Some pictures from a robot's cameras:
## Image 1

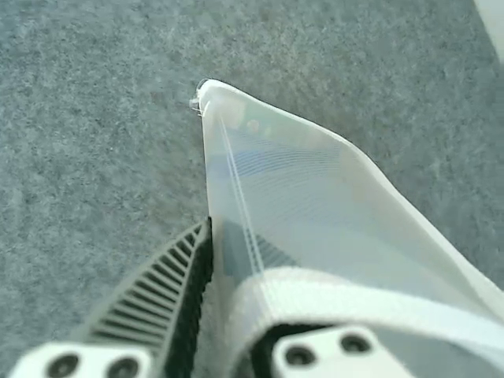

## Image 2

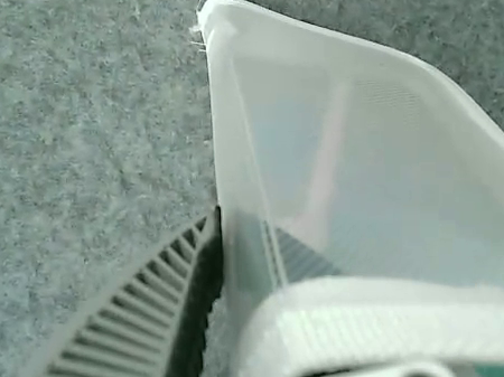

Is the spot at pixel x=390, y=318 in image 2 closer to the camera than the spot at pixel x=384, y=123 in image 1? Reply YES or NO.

YES

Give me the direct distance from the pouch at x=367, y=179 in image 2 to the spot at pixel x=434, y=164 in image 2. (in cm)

3.9 centimeters

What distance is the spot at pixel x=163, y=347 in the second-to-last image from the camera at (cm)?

7.7 centimeters

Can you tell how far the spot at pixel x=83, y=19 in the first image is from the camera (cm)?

23.2 centimeters

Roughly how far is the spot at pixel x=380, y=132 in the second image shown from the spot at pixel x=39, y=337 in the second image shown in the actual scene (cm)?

19.7 centimeters

